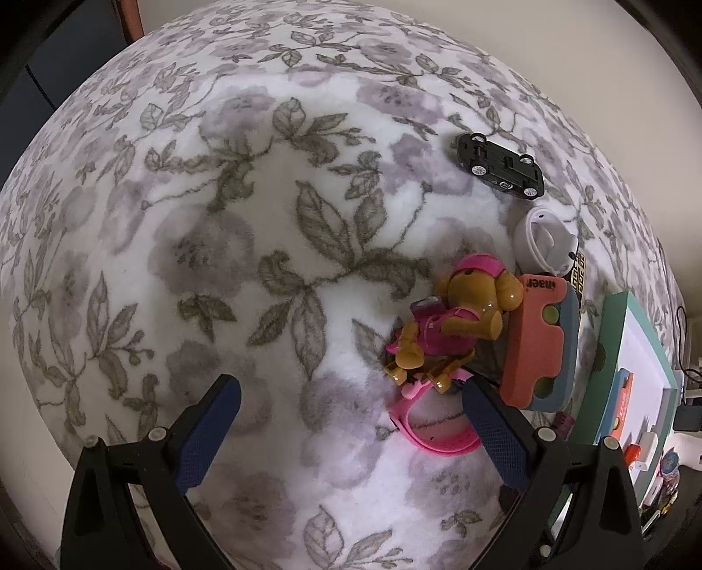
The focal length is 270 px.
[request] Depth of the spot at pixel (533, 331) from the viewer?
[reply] The photo places the spot at pixel (533, 331) at a depth of 10.8 cm.
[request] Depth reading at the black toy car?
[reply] The camera sees the black toy car at a depth of 14.9 cm.
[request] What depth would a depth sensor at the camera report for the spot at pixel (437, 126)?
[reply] The spot at pixel (437, 126) sits 17.3 cm from the camera.
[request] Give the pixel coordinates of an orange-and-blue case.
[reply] (538, 342)
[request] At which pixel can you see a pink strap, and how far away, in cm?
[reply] (435, 434), 13.1 cm
